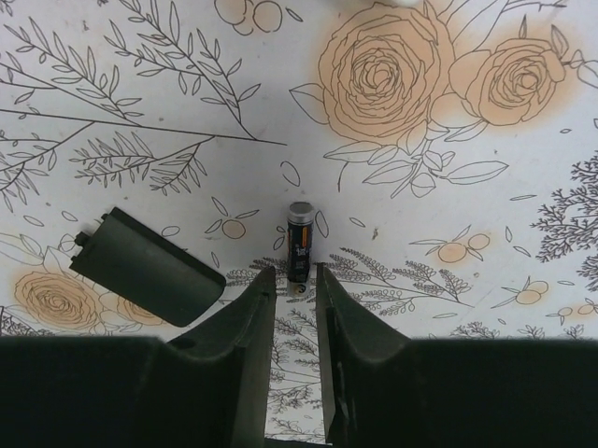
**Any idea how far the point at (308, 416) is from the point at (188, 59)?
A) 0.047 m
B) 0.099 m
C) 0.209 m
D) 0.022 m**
C

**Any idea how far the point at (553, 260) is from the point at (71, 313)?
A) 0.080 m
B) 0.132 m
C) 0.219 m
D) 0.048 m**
C

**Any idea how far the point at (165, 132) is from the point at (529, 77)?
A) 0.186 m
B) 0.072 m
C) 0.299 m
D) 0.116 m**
D

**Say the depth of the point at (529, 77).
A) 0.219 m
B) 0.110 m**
B

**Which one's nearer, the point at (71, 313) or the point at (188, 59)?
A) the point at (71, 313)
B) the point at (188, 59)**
B

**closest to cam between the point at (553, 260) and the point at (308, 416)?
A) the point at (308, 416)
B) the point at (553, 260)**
B

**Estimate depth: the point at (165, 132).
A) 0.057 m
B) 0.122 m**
B

